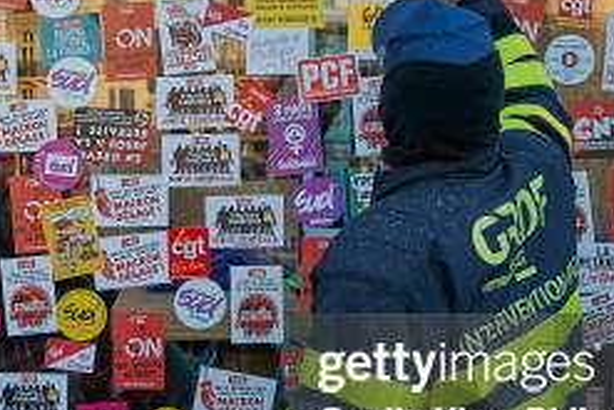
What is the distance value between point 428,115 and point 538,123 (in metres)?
0.57

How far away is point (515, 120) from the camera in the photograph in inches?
118

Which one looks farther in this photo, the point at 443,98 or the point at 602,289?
the point at 602,289

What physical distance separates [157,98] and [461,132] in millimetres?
1503

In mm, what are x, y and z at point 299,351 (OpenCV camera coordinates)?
(-24, 440, 3919)

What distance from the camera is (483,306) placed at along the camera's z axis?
8.24ft

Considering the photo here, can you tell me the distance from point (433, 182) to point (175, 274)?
148cm

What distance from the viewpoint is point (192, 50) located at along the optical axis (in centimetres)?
385

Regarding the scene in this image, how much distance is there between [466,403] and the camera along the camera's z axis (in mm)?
2497

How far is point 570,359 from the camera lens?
2.84 m

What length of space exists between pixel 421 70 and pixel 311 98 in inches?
54.8

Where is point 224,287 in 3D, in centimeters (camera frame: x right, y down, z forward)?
(-25, 25, 388)

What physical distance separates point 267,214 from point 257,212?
3 centimetres

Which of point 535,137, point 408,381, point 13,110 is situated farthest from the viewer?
point 13,110

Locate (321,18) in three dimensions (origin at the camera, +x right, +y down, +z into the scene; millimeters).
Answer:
(42, -551, 3875)

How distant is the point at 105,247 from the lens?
3841mm

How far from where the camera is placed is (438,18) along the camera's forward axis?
255cm

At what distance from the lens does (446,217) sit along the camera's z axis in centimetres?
248

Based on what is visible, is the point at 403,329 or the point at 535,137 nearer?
the point at 403,329

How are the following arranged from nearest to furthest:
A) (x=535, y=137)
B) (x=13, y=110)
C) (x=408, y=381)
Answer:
(x=408, y=381)
(x=535, y=137)
(x=13, y=110)

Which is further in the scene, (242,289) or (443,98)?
(242,289)

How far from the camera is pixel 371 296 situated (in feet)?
7.82

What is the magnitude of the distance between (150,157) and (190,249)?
30 cm
